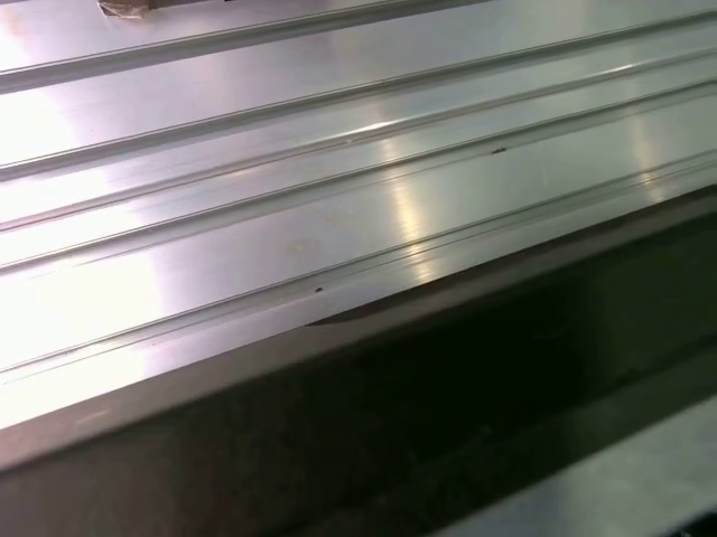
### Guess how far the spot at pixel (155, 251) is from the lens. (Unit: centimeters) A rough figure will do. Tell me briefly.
The range from the camera to the spot at pixel (155, 251) is 19 centimeters.

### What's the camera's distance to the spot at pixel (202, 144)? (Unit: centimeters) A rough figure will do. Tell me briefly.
Along the camera's viewing axis, the spot at pixel (202, 144) is 20 centimeters out.

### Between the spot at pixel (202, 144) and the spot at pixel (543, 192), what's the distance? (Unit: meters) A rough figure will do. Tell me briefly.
Straight-line distance, the spot at pixel (202, 144) to the spot at pixel (543, 192): 0.17 meters.

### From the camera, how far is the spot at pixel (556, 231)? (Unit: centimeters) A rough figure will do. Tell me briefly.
The distance from the camera to the spot at pixel (556, 231) is 23 centimeters.

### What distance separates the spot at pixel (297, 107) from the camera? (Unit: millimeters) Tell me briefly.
Seen from the camera, the spot at pixel (297, 107) lies at a depth of 208 millimeters.

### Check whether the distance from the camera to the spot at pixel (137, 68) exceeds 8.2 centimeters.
yes

